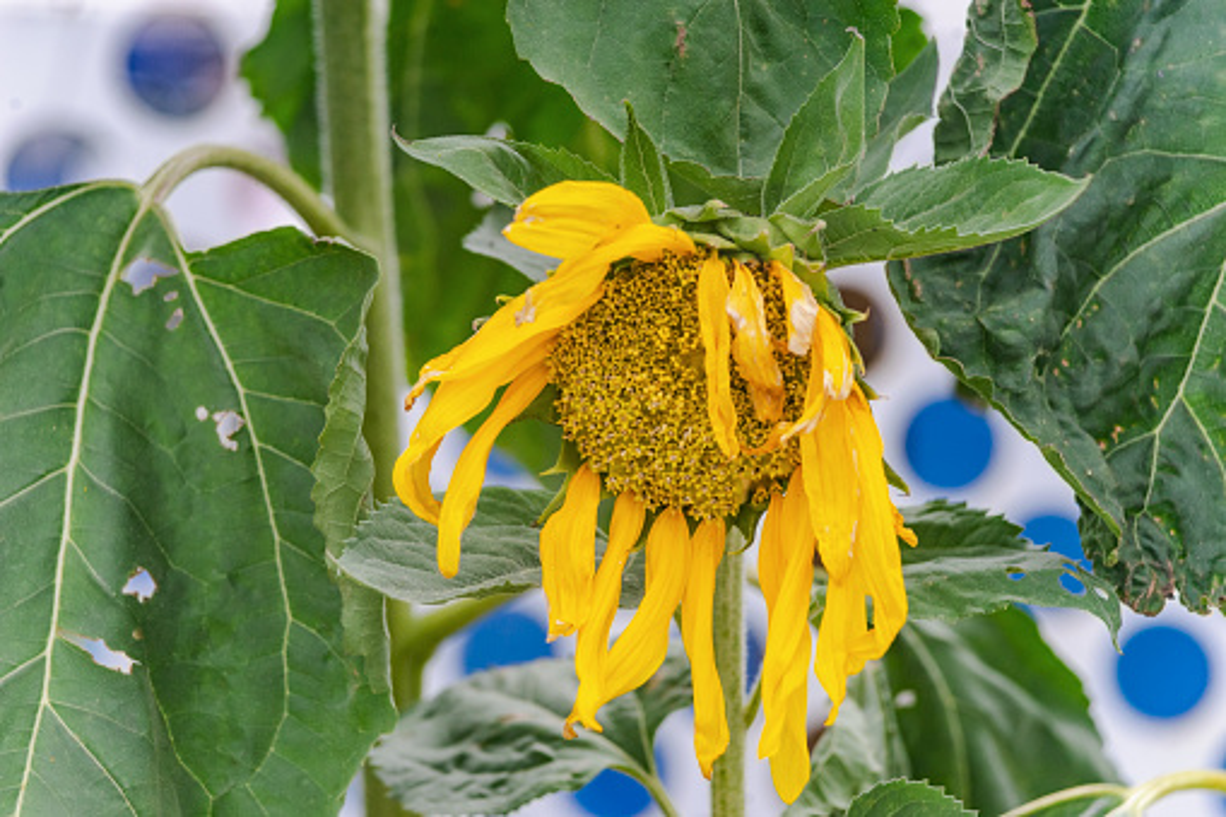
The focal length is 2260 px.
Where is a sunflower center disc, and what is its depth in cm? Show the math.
Pixel: (668, 394)
Edge pixels: (605, 283), (738, 507)
Apparent size = sqrt((738 - 605)**2 + (507 - 283)**2) = 261 px
Actual size ~ 8.3 cm
Depth = focal length * actual size / apparent size = 2260 * 8.3 / 261 = 71.9 cm
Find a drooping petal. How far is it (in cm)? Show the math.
Pixel: (788, 618)
Edge pixels: (771, 755), (798, 471)
Apparent size = sqrt((798 - 771)**2 + (755 - 471)**2) = 285 px
Actual size ~ 8.9 cm
Depth = focal length * actual size / apparent size = 2260 * 8.9 / 285 = 70.6 cm
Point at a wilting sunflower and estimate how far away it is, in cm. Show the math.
Pixel: (680, 456)
Edge pixels: (526, 201), (834, 716)
Apparent size = sqrt((834 - 526)**2 + (716 - 201)**2) = 600 px
Actual size ~ 19.0 cm
Depth = focal length * actual size / apparent size = 2260 * 19.0 / 600 = 71.6 cm
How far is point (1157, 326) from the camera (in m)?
0.801
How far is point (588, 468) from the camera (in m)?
0.750
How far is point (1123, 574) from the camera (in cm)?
79.9
